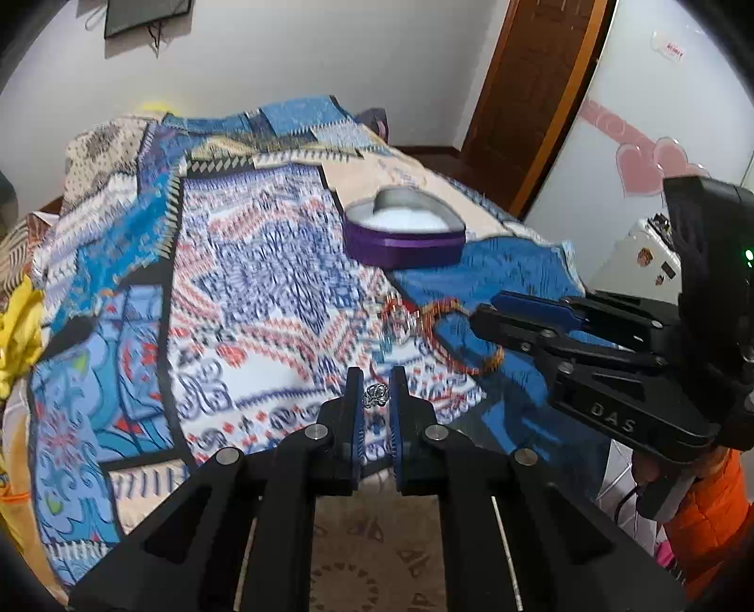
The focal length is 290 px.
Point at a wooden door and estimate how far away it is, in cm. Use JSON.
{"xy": [528, 94], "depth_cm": 129.3}
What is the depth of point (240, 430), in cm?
10.8
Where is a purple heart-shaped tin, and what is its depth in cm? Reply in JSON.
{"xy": [405, 233], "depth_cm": 20.5}
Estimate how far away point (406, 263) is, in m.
0.222
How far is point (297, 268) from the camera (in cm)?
21.0
